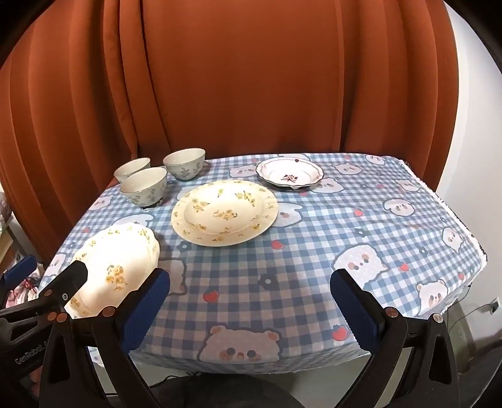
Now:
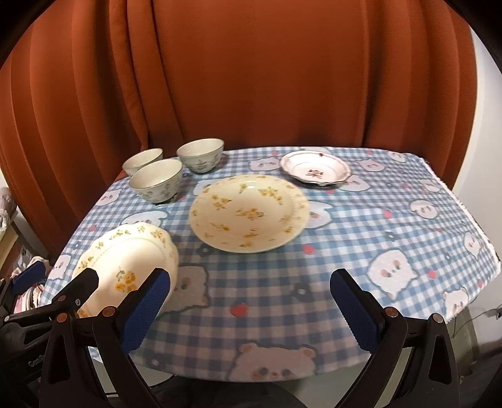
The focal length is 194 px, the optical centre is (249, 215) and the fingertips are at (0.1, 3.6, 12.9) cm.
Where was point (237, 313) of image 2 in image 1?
[209, 299]
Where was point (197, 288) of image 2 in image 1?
[175, 278]
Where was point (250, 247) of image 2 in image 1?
[221, 241]
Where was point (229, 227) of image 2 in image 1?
[206, 226]
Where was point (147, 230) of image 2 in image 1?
[135, 229]
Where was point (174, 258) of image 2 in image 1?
[156, 252]
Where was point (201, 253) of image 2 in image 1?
[181, 249]
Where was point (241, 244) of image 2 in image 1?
[214, 239]
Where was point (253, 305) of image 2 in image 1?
[223, 292]
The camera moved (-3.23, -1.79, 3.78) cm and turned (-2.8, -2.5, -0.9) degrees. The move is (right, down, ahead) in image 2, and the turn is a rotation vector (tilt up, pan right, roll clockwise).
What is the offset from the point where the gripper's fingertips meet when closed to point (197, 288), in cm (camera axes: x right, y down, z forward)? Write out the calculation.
In image 1: (175, 278)
Lens distortion: small
With the camera's turn undone = (175, 278) rotated by (2.8, 2.5, 0.9) degrees = (185, 266)
Parallax in y = 266 - 288 = -22 px
Pixels from centre = 266 - 215 = 51 px
Depth = (focal length × move down - pixels from centre × move ahead) / parallax = (194 × (-1.79) - 51 × 3.78) / (-22) = (-347.26 - 192.78) / (-22) = -540.04 / (-22) = 24.5 cm
Right of the camera ≈ -7.2 cm
Down from the camera ≈ 10.0 cm
Offset = (right, down, depth) - fingertips = (-7.2, 10.0, 24.5) - (0.1, 3.6, 12.9) = (-7.3, 6.4, 11.6) cm
Would closing now pinch that exact spot? no
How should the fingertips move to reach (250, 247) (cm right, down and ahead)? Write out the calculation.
In image 1: (221, 241)
Lens distortion: small
With the camera's turn undone = (221, 241) rotated by (2.8, 2.5, 0.9) degrees = (229, 231)
Parallax in x = 229 - 250 = -21 px
Pixels from centre = 229 - 249 = -20 px
Depth = (focal length × move right - pixels from centre × move ahead) / parallax = (194 × (-3.23) - (-20) × 3.78) / (-21) = (-626.62 - (-75.6)) / (-21) = -551.02 / (-21) = 26.2 cm
Right of the camera = (x - centre x) × depth / focal length = (250 - 249) × 26.2 / 194 = 0.1 cm
Down from the camera = (y - centre y) × depth / focal length = (247 - 215) × 26.2 / 194 = 4.3 cm
Offset = (right, down, depth) - fingertips = (0.1, 4.3, 26.2) - (0.1, 3.6, 12.9) = (0.0, 0.7, 13.3) cm
Would closing now pinch that exact spot? no
